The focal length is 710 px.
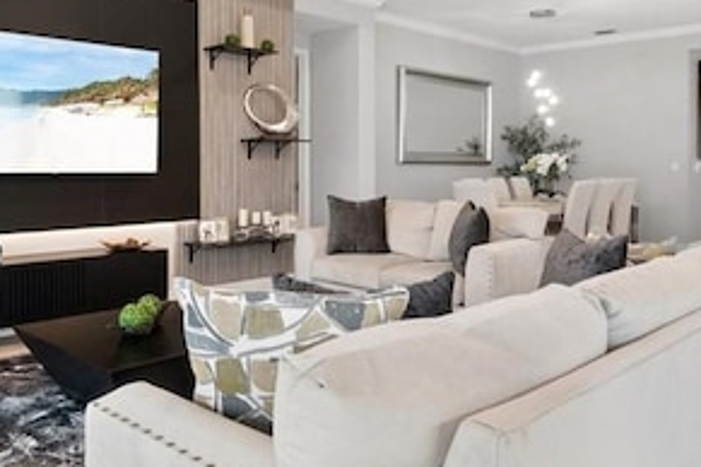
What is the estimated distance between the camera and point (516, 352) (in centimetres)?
136

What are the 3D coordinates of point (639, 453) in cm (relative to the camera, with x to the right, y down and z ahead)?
(56, 43, 148)

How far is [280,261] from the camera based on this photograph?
20.3 feet

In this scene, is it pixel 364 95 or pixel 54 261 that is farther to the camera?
pixel 364 95

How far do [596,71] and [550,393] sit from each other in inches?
333

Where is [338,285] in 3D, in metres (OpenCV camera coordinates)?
(-0.09, 0.33, 4.88)

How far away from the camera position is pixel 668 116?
8419 millimetres

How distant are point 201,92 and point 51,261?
177cm

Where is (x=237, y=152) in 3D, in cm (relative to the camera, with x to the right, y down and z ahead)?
(-92, -66, 569)

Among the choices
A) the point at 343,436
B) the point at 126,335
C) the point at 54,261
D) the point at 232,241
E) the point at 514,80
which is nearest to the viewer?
the point at 343,436

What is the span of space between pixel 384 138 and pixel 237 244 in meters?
2.48

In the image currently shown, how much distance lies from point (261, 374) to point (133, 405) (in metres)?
0.30

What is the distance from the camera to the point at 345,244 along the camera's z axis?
16.8 ft

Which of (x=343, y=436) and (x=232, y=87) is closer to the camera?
(x=343, y=436)

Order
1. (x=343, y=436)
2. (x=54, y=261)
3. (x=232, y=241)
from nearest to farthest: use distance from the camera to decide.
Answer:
(x=343, y=436) → (x=54, y=261) → (x=232, y=241)

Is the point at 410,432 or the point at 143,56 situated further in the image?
the point at 143,56

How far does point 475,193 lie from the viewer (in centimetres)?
769

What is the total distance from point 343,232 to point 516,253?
51.4 inches

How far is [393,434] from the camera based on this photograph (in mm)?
1101

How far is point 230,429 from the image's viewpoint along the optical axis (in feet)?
4.46

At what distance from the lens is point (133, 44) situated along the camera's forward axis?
16.1ft

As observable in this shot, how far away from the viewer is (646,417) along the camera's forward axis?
1503 mm

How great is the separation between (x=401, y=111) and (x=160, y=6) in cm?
326
